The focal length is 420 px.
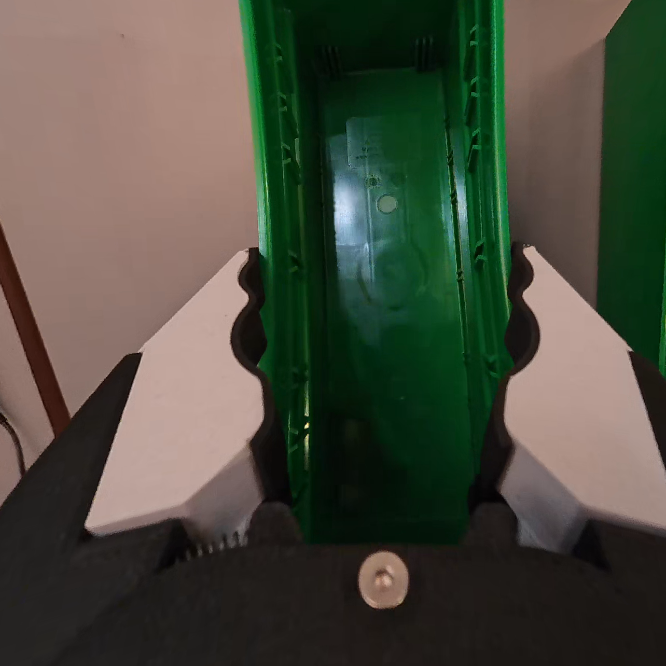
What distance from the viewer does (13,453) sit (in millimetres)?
421

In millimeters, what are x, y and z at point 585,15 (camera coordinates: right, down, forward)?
(212, -267, 299)

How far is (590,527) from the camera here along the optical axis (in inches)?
2.28

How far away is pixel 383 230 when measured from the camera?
22.0 cm

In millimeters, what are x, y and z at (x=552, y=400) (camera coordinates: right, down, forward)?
(41, 12, 74)

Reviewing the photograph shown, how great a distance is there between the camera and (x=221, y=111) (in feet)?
1.16

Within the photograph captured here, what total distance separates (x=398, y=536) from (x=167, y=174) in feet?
1.09

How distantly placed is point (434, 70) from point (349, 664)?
263 mm

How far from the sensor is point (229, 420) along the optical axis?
0.08m

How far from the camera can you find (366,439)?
0.22m

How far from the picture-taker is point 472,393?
0.20m

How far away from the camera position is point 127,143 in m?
0.37

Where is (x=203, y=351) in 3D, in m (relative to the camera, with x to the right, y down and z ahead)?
(-0.026, 0.003, 0.093)

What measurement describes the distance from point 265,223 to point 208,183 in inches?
9.89

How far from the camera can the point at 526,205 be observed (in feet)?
1.08
